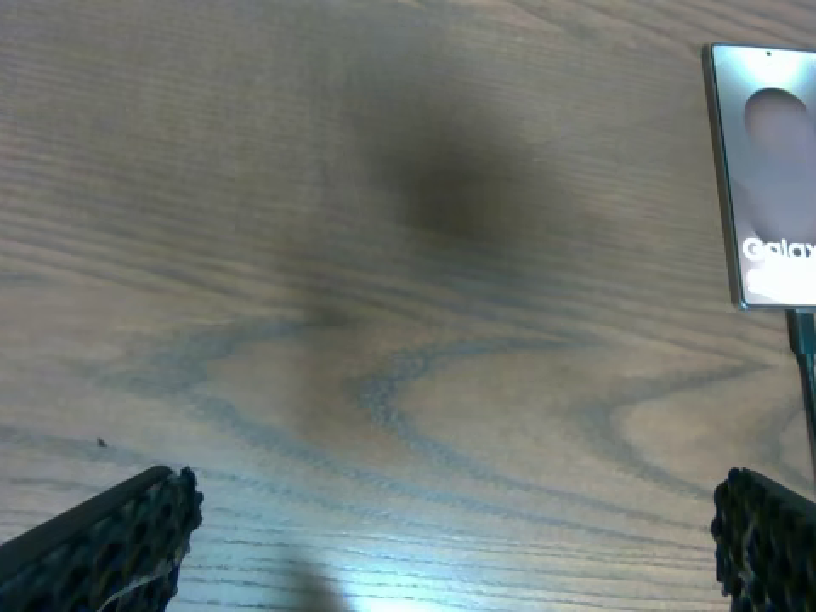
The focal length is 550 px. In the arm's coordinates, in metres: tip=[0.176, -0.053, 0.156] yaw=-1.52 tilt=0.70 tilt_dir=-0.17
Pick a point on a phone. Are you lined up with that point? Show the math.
Phone: at (786, 211)
Spot straight below the gripper: (390, 459)
Gap right in the image ≈ 0.215 m
Gap up in the image ≈ 0.133 m
Image right, in the arm's axes = (cos(yaw), sin(yaw)) = (cos(-1.52), sin(-1.52)) = (0.051, -0.999)
Image up, in the arm's axes = (-sin(yaw), cos(yaw)) = (0.999, 0.051)
Move = gap right * image right + gap up * image up = 0.215 * (0.051, -0.999) + 0.133 * (0.999, 0.051) = (0.144, -0.208) m
New position = tip + move = (0.176, -0.053) + (0.144, -0.208) = (0.320, -0.261) m
Distance to move = sqrt(0.144^2 + (-0.208)^2) = 0.253 m
Lined up (within 0.02 m)? 0.253 >= 0.02, so no
